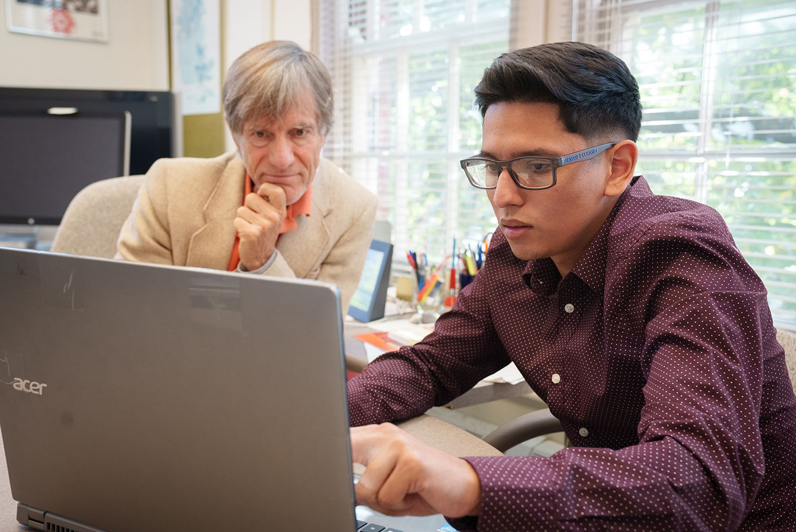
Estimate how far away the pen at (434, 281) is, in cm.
212.9
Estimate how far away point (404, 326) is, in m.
1.928
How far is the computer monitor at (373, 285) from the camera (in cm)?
202.7
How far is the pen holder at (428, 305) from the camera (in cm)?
210.2
